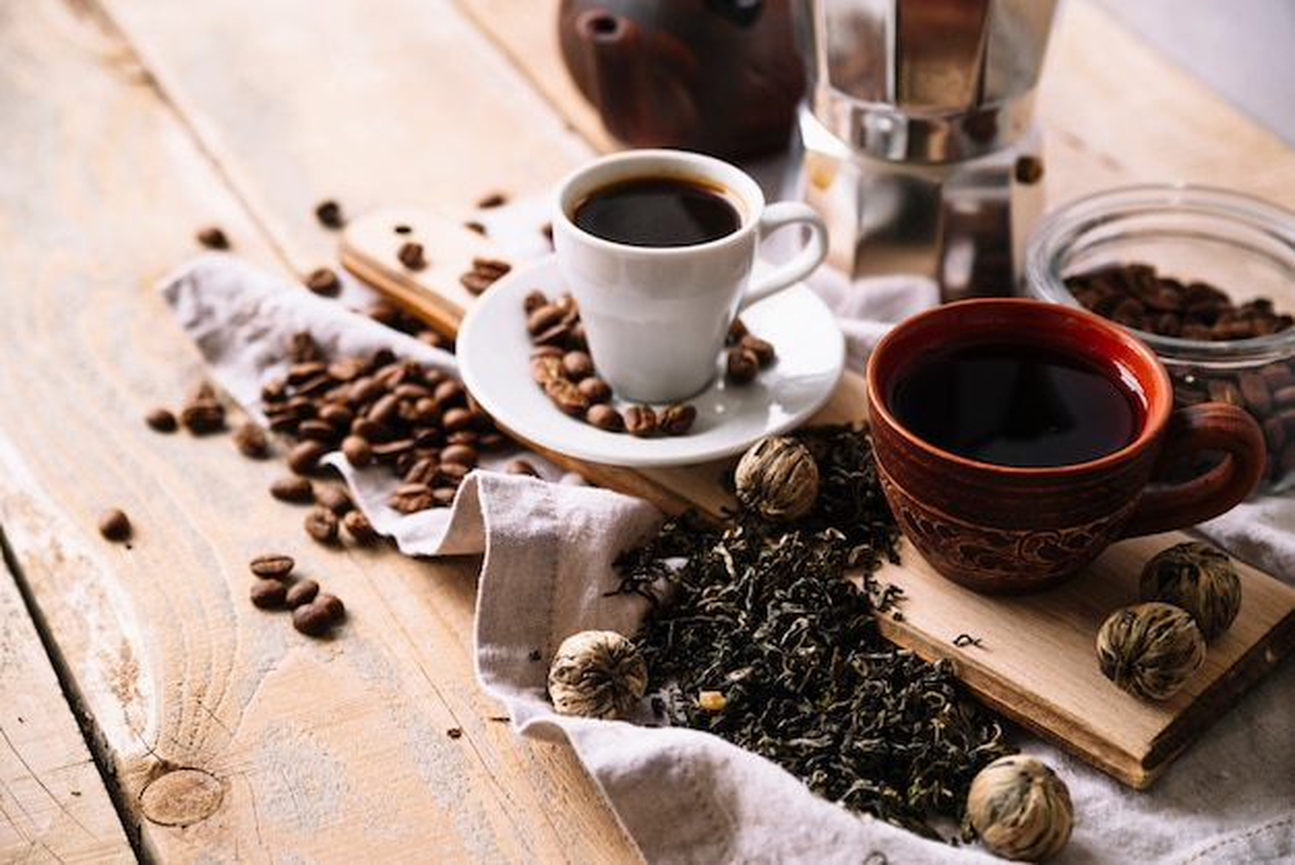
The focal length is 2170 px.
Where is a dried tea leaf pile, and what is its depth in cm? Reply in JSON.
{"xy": [811, 650], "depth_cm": 59.2}
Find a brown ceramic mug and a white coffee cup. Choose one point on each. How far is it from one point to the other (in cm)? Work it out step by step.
Brown ceramic mug: pixel (1041, 439), depth ≈ 59.5 cm
White coffee cup: pixel (671, 284), depth ≈ 64.0 cm
Offset across the image ≈ 11.1 cm
Depth offset = 64.0 - 59.5 = 4.5 cm
Distance = √(offset across the image² + depth offset²) = √(11.1² + 4.5²) = 12.0 cm
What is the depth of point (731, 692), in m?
0.589
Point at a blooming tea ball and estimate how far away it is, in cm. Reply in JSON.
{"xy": [1151, 648], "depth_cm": 56.9}
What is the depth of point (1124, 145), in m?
0.846
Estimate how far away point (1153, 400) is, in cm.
58.5
